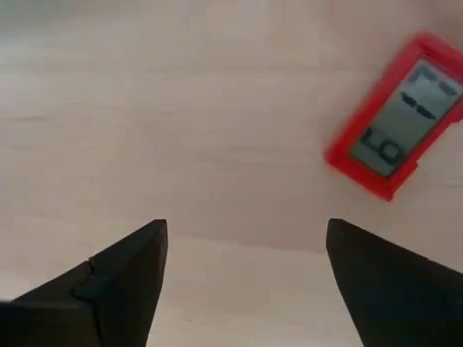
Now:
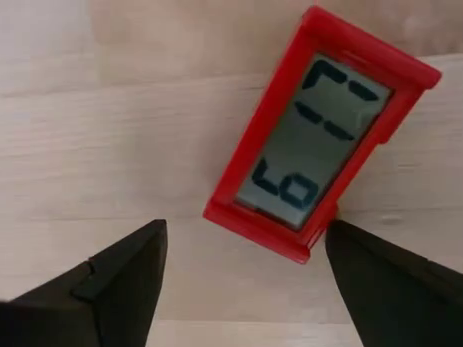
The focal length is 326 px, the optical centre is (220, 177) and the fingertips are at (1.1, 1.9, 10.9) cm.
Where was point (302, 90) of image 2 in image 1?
[406, 83]
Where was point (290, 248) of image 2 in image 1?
[380, 190]
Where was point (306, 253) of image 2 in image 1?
[390, 194]
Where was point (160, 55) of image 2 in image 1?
[309, 53]
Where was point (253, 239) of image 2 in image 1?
[357, 180]
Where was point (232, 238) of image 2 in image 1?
[335, 181]
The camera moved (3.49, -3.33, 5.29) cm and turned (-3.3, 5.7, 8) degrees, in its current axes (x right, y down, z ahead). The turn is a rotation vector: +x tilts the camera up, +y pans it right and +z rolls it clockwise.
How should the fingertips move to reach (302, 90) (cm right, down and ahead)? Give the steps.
Same point in image 1: (406, 83)
Lens distortion: small
With the camera's turn undone = (406, 83) rotated by (3.3, -5.7, -8) degrees = (353, 45)
Disparity in x = 353 - 302 = 51 px
Pixels from centre = 353 - 220 = 133 px
Depth = (focal length × move right - pixels from centre × move ahead) / disparity = (326 × 3.49 - 133 × 5.29) / 51 = (1137.74 - 703.57) / 51 = 434.17 / 51 = 8.5 cm
Right of the camera = (x - centre x) × depth / focal length = (302 - 220) × 8.5 / 326 = 2.1 cm
Down from the camera = (y - centre y) × depth / focal length = (90 - 177) × 8.5 / 326 = -2.3 cm
From the fingertips = (right, down, depth) - fingertips = (2.1, -2.3, 8.5) - (1.1, 1.9, 10.9) = (1.0, -4.2, -2.4) cm
Would the fingertips close on that exact spot? no
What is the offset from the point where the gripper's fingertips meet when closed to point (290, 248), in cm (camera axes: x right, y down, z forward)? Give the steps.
Same point in image 1: (380, 190)
Lens distortion: small
With the camera's turn undone = (380, 190) rotated by (3.3, -5.7, -8) degrees = (341, 152)
Disparity in y = 152 - 248 = -96 px
Pixels from centre = 152 - 177 = -25 px
Depth = (focal length × move down - pixels from centre × move ahead) / disparity = (326 × (-3.33) - (-25) × 5.29) / (-96) = (-1085.58 - (-132.25)) / (-96) = -953.33 / (-96) = 9.9 cm
Right of the camera = (x - centre x) × depth / focal length = (290 - 220) × 9.9 / 326 = 2.1 cm
Down from the camera = (y - centre y) × depth / focal length = (248 - 177) × 9.9 / 326 = 2.2 cm
From the fingertips = (right, down, depth) - fingertips = (2.1, 2.2, 9.9) - (1.1, 1.9, 10.9) = (1.0, 0.3, -1.0) cm
Would the fingertips close on that exact spot? yes
